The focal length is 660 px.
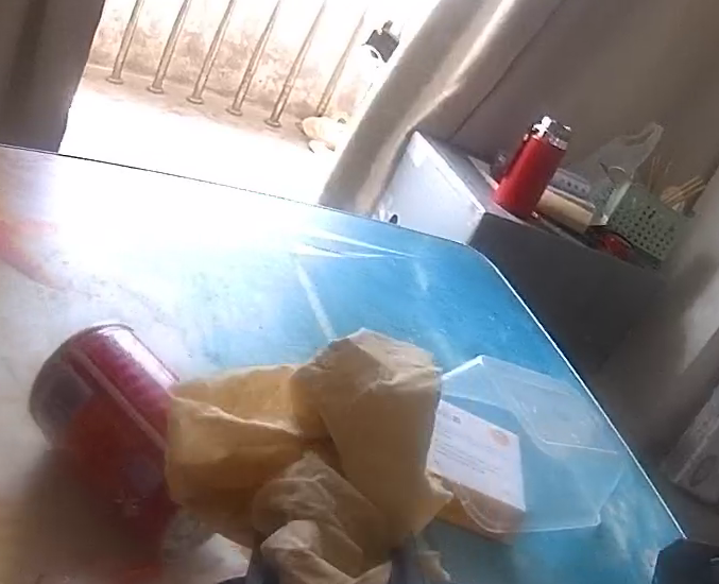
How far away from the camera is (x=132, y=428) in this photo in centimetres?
25.0

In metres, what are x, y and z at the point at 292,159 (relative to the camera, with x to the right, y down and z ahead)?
(-0.223, -0.451, 2.170)

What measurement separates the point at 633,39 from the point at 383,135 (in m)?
0.620

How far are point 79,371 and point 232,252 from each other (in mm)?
256

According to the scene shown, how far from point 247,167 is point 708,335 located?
4.565 feet

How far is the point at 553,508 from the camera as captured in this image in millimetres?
416

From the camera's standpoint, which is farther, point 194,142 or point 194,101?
point 194,101

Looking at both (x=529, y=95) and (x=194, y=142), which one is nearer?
(x=529, y=95)

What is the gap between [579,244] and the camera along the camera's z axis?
1.244 metres

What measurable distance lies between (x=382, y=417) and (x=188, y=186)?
0.498 m

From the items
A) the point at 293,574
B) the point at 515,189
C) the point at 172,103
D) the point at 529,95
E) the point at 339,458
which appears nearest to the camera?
the point at 293,574

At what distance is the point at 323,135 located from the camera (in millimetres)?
2385

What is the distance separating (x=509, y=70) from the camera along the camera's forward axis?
52.39 inches

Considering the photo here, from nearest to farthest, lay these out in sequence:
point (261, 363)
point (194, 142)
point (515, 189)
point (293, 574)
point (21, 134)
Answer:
point (293, 574) → point (261, 363) → point (21, 134) → point (515, 189) → point (194, 142)

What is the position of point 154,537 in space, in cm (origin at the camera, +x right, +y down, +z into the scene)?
(-9.2, 10.8, 26.5)

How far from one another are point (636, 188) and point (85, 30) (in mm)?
1131

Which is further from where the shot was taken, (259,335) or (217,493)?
(259,335)

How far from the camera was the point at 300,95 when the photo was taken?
2.394 m

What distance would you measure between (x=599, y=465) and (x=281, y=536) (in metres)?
0.451

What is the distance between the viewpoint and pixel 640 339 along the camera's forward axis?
1.583m

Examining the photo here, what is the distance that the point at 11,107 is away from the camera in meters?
0.997

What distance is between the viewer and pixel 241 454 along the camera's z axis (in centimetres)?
11.6

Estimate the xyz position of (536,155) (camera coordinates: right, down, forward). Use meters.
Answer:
(0.324, -0.256, 1.153)
